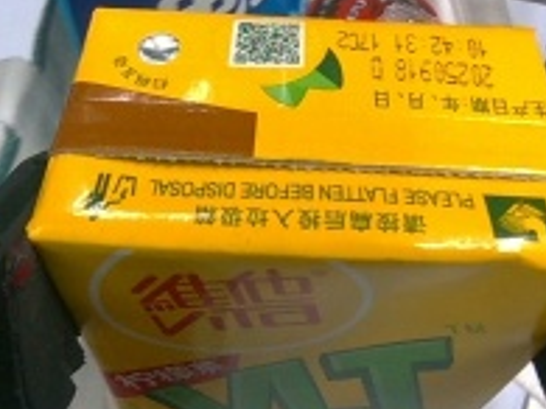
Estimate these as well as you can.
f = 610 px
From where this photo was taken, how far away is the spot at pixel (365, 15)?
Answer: 11 in
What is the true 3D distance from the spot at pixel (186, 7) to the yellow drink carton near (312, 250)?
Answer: 6 in
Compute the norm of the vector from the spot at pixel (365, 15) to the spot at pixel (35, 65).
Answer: 6 in
